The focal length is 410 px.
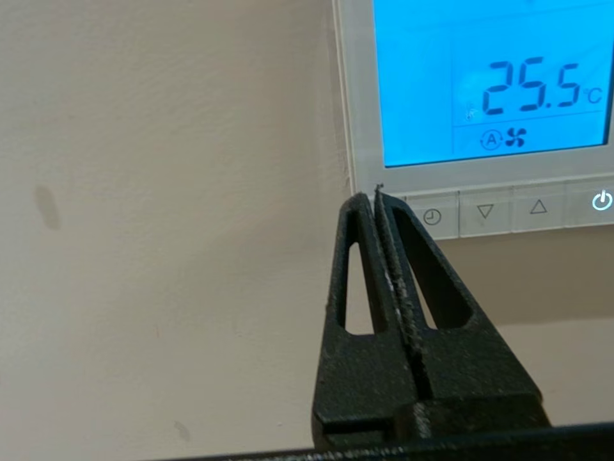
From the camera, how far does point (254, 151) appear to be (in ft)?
0.438

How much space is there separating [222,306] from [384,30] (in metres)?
0.106

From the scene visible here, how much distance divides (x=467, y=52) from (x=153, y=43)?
0.299 ft

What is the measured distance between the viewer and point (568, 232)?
0.439 ft

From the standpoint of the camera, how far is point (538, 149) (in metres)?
0.113

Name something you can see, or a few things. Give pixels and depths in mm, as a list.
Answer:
- clock (435, 214): 121 mm
- lit power button (603, 200): 115 mm

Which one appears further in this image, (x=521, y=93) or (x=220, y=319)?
(x=220, y=319)

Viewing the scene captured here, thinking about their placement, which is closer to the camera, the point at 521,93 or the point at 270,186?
the point at 521,93

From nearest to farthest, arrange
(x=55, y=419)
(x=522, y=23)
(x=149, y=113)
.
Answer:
(x=522, y=23), (x=149, y=113), (x=55, y=419)

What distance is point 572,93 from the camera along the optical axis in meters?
0.108

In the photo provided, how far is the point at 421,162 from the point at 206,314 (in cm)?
9.4

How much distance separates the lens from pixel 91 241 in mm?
148

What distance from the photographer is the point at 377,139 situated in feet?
0.380

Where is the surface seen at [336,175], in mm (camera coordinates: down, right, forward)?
(-18, 10, 134)

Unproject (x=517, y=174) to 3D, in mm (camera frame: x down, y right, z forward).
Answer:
(-16, 60, 116)

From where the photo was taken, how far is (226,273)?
0.149 meters

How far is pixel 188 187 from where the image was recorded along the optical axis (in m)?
0.139
